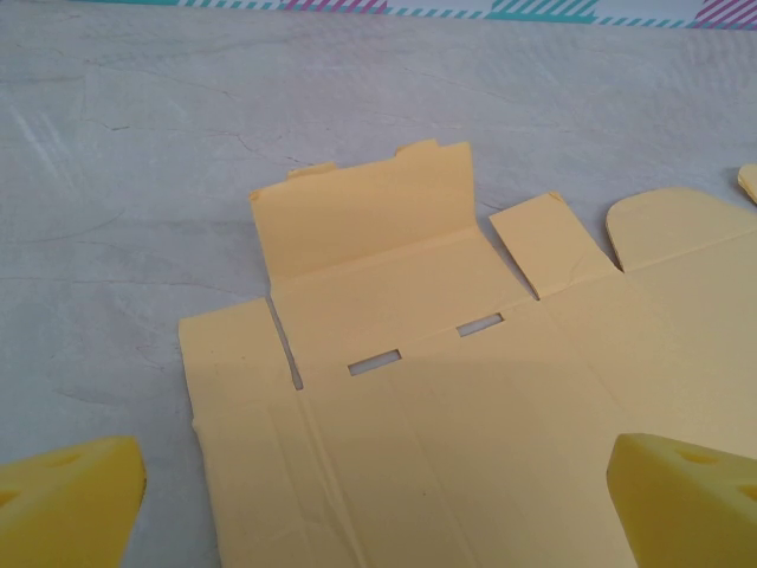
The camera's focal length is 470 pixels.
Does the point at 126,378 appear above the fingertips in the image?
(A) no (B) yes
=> (B)
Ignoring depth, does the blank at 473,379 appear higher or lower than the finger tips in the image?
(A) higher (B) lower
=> (A)
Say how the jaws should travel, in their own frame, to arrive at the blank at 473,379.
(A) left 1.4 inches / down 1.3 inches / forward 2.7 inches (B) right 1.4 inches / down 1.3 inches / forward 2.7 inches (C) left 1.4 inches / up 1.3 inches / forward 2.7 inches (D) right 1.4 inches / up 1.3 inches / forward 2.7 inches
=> (B)
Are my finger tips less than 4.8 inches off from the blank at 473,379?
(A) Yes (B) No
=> (A)
